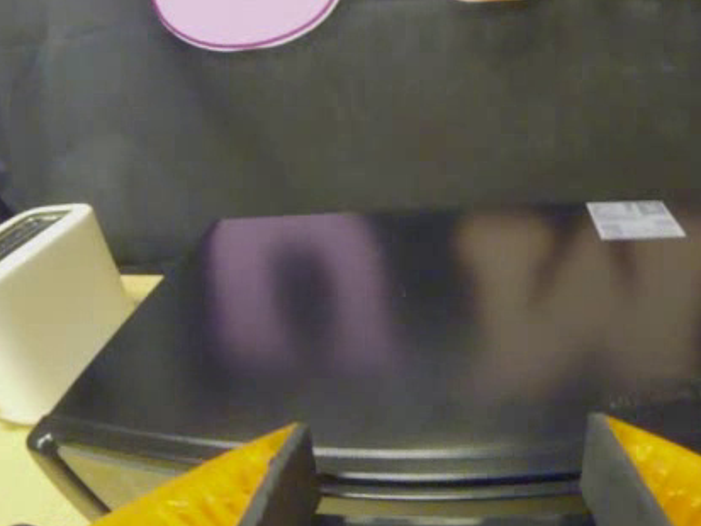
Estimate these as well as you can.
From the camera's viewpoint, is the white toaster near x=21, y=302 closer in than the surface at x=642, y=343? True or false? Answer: false
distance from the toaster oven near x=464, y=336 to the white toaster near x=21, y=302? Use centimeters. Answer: 40.0 cm
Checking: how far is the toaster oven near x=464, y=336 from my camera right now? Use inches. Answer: 8.1 in
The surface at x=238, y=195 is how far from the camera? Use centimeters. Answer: 67.5 cm
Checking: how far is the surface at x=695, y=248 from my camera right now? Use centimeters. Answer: 23.1 cm
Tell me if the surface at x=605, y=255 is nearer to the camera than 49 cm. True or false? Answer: true
